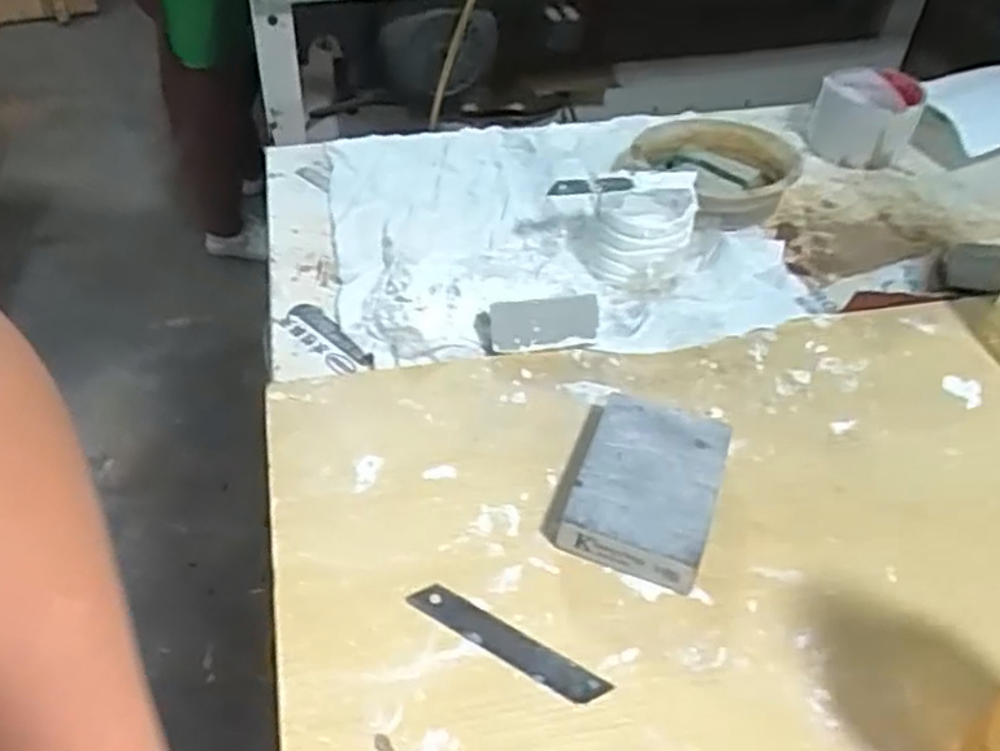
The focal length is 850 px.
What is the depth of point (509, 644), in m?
0.397
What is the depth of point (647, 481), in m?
0.434
